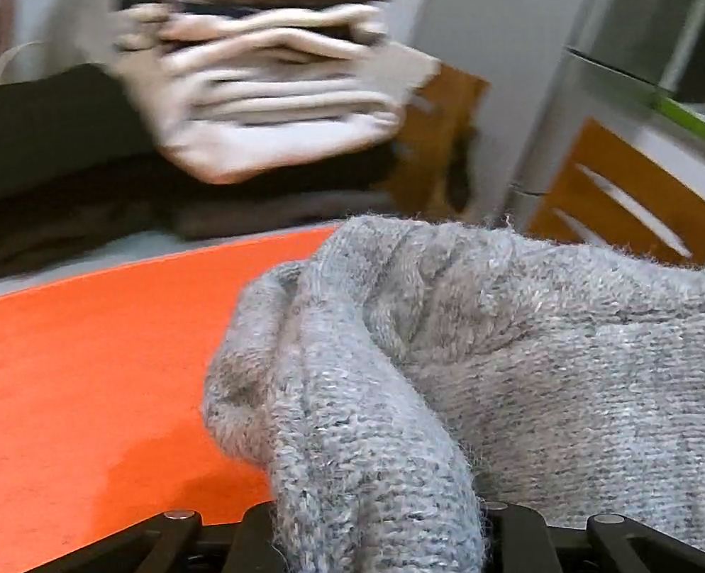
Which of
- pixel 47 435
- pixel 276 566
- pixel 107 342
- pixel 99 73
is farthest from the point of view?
pixel 99 73

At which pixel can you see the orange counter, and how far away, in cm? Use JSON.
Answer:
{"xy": [11, 413], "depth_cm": 31.7}

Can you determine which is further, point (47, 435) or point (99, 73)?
point (99, 73)

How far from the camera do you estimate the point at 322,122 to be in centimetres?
54.4

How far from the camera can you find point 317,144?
1.740ft

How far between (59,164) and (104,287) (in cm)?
11.8

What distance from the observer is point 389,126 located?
22.74 inches

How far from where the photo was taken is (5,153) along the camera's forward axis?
0.38 meters

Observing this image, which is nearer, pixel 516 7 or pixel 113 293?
pixel 113 293

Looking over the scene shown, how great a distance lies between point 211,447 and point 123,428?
0.212ft

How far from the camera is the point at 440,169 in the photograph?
1.09 metres

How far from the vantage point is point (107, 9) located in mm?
627

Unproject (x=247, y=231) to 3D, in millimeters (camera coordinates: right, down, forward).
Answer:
(-111, -59, 554)

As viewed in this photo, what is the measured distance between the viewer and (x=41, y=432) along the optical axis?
1.020ft

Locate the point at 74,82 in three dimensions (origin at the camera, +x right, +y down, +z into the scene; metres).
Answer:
(-0.282, -0.213, 0.459)

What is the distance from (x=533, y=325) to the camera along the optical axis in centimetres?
16.1

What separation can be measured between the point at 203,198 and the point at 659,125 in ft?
5.06

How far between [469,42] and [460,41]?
0.03 meters
